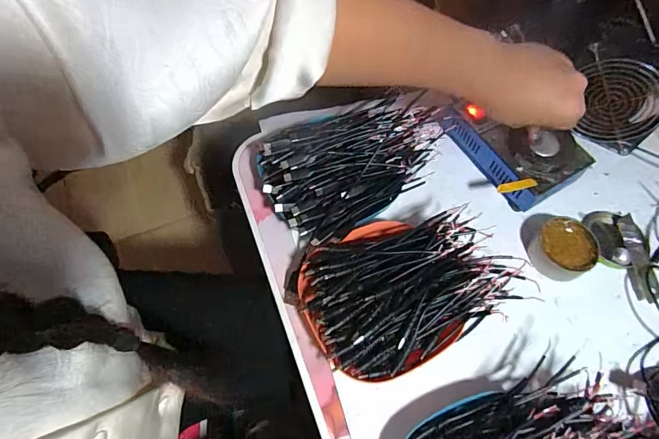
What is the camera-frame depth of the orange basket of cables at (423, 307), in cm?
38.0
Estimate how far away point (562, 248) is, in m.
0.415
